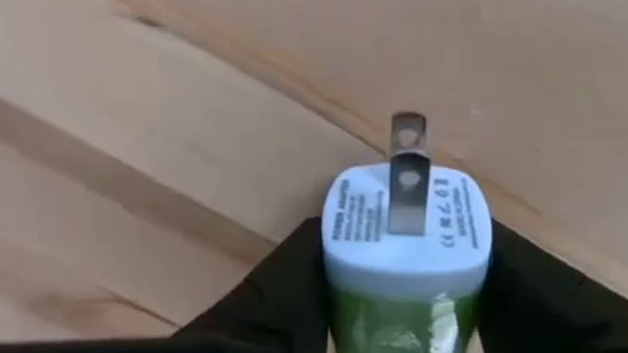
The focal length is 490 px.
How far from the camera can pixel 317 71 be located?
9.0 cm

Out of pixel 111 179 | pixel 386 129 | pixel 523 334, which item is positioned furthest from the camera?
pixel 111 179

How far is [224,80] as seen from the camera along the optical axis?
95mm

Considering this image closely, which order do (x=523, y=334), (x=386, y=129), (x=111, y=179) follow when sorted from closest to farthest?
1. (x=523, y=334)
2. (x=386, y=129)
3. (x=111, y=179)

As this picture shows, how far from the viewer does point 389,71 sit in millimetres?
87

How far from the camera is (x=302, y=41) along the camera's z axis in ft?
0.29

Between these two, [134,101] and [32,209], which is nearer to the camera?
[134,101]

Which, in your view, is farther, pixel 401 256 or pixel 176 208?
pixel 176 208

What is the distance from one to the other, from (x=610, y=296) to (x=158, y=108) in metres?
0.09

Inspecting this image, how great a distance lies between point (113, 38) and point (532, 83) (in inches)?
3.09

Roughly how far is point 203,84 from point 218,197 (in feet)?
0.09

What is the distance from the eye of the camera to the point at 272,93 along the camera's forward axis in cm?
9.4

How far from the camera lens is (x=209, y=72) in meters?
0.10

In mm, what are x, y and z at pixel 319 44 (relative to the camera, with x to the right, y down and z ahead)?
(1, -24, 87)

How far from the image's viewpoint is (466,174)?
0.299ft

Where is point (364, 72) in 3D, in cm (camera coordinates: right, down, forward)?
(0.9, -1.9, 8.8)

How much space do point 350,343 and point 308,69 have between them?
49 millimetres

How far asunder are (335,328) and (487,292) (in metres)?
0.03

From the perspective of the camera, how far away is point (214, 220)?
0.12 m

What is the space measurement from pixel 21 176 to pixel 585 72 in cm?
12.3

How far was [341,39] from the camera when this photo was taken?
85 mm

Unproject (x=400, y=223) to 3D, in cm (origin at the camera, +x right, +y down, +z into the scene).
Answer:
(1.4, 0.8, 7.9)
